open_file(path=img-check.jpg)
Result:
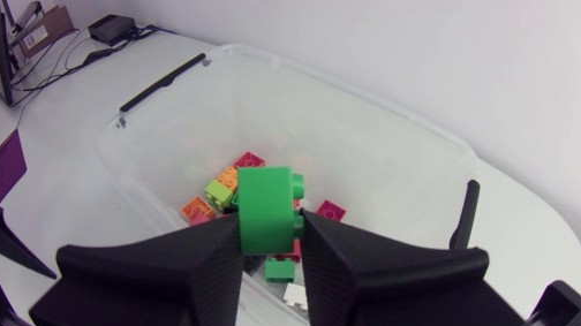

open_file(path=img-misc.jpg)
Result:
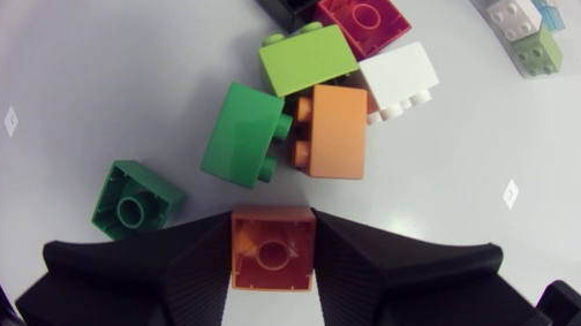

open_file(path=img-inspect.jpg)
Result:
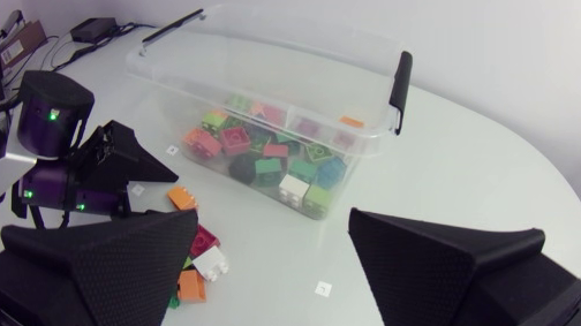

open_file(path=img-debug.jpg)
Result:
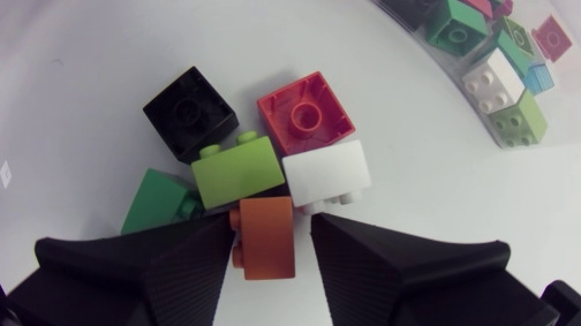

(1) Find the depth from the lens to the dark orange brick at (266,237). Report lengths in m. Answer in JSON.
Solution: {"estimate_m": 0.12}
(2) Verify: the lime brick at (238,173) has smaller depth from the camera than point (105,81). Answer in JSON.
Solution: {"estimate": true}
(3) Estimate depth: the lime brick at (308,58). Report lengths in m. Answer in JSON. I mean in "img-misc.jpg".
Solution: {"estimate_m": 0.08}
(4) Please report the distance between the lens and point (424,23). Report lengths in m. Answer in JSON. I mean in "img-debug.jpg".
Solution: {"estimate_m": 0.12}
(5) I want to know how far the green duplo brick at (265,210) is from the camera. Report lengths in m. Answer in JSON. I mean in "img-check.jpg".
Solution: {"estimate_m": 0.09}
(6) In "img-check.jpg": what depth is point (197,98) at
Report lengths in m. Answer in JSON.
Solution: {"estimate_m": 0.26}
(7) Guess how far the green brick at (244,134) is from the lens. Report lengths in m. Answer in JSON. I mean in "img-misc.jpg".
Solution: {"estimate_m": 0.08}
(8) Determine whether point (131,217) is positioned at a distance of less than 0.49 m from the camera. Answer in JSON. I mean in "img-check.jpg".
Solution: {"estimate": true}
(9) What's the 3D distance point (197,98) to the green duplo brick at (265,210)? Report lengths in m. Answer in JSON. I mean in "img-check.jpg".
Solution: {"estimate_m": 0.21}
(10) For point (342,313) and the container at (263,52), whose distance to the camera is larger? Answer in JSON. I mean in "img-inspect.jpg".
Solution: {"estimate": "container at (263,52)"}
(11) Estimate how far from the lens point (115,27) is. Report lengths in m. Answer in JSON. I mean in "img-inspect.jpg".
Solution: {"estimate_m": 0.70}
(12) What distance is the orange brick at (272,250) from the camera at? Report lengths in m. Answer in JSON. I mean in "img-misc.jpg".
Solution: {"estimate_m": 0.09}
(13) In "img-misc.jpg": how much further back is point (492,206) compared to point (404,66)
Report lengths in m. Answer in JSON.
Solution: {"estimate_m": 0.04}
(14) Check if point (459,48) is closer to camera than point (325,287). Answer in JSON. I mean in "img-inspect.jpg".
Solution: {"estimate": false}
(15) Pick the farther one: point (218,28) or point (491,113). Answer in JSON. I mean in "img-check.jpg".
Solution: {"estimate": "point (218,28)"}
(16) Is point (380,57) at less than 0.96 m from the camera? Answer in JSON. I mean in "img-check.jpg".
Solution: {"estimate": true}
